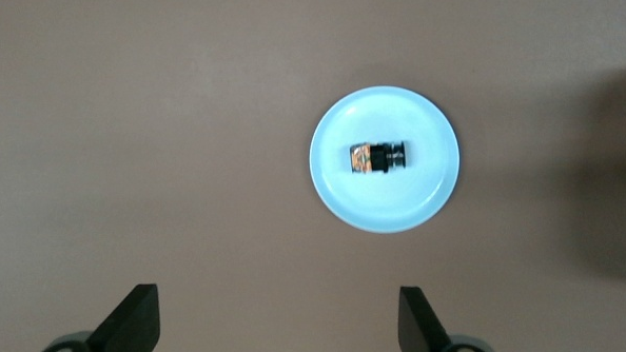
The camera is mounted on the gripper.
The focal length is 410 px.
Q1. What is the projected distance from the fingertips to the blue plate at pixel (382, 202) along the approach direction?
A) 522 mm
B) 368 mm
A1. B)

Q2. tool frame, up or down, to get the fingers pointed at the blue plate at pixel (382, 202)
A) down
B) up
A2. A)

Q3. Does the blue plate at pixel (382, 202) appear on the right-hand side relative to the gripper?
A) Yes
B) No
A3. A)

